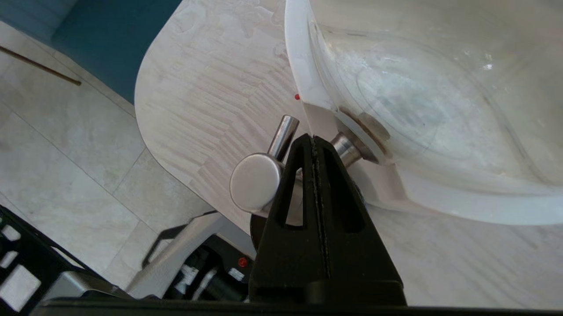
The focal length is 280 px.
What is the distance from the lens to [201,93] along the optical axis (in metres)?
0.41

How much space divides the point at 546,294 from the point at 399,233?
16.4cm

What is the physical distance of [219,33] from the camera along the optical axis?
1.387 ft

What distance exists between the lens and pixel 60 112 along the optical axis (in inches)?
58.97

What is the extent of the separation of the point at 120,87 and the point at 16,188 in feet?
4.10

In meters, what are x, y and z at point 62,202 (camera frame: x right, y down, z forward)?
(-1.112, 0.216, 1.423)

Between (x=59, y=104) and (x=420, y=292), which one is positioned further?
(x=59, y=104)

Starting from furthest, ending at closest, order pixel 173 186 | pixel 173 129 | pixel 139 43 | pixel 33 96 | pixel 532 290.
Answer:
pixel 33 96, pixel 173 186, pixel 139 43, pixel 173 129, pixel 532 290

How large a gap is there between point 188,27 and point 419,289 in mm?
480

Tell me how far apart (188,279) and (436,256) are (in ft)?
2.85

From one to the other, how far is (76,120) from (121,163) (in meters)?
0.37

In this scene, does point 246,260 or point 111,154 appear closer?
point 246,260

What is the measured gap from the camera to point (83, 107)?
4.825 ft

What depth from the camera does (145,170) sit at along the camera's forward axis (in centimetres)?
134.8

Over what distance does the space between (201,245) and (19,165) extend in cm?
129.7

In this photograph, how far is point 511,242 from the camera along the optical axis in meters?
0.32

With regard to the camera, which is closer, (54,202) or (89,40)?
(89,40)

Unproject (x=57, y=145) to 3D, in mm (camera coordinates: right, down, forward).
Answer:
(-1179, -78, 1475)

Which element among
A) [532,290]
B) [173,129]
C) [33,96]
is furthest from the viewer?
[33,96]

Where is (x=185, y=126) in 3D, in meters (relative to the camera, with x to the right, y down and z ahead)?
(-0.140, -0.048, 0.412)

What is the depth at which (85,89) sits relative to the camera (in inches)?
58.20

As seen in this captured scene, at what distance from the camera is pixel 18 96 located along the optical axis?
1.57m

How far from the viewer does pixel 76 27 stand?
840 millimetres
